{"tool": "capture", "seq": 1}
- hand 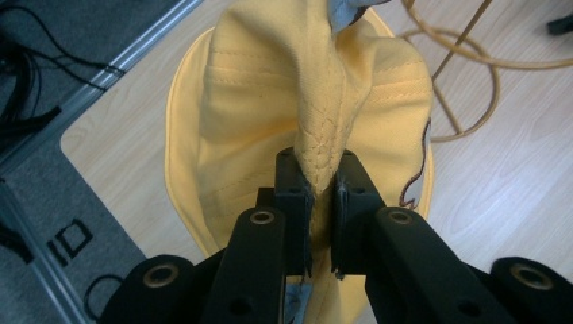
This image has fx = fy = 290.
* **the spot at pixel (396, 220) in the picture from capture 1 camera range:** 2.9 inches
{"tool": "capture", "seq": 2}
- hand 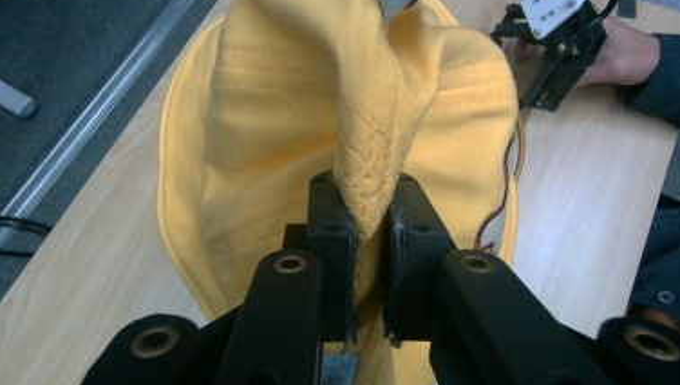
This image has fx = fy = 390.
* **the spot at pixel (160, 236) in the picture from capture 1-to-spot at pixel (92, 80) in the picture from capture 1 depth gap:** 31.7 inches
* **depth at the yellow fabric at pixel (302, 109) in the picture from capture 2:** 4.8 inches
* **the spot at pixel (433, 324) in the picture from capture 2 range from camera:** 3.2 inches
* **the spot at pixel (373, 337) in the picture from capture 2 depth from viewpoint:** 3.7 inches
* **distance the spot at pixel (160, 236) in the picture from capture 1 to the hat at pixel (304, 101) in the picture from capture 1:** 14.0 inches
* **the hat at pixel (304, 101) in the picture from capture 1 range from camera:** 3.4 inches
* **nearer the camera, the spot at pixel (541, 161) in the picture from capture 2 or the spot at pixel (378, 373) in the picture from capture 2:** the spot at pixel (378, 373) in the picture from capture 2
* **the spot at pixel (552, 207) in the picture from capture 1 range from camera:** 12.9 inches
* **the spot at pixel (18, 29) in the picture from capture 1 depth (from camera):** 50.5 inches
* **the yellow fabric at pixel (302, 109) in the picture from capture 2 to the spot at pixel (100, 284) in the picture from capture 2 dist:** 16.7 inches
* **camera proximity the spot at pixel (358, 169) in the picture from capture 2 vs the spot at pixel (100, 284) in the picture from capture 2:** the spot at pixel (358, 169) in the picture from capture 2
